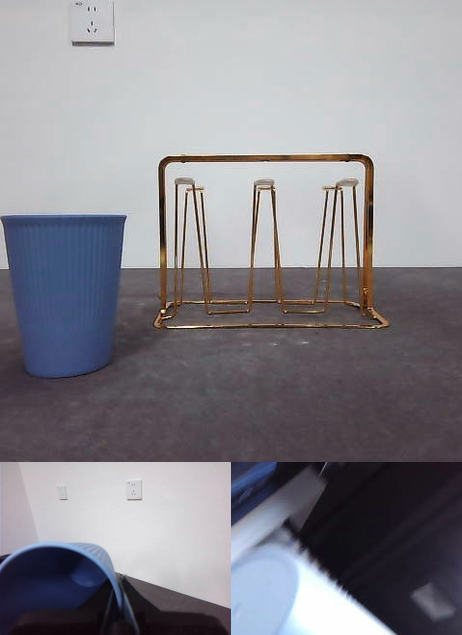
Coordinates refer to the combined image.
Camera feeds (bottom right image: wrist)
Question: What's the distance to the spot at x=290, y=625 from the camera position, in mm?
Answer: 142 mm or so.

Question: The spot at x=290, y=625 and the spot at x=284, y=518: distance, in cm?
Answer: Around 291.5 cm.

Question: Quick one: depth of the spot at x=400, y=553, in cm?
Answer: 286.6 cm from the camera.

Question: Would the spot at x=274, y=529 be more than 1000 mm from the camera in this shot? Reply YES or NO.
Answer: YES.

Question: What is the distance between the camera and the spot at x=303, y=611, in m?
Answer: 0.147 m or so.

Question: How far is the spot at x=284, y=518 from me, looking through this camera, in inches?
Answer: The camera is 118.5 in from the spot at x=284, y=518.

